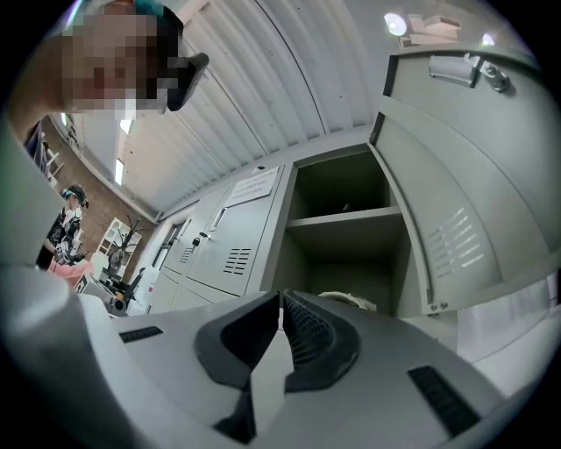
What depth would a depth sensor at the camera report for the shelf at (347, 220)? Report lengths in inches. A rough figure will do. I'd estimate 11 inches.
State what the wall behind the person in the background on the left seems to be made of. It seems to be made of brick.
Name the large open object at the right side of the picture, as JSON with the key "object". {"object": "locker door"}
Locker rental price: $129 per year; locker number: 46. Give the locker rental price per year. The locker rental price is $129 per year.
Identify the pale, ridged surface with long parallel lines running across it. It is the corrugated ceiling of the room.
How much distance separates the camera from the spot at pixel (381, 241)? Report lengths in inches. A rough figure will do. That's 13 inches.
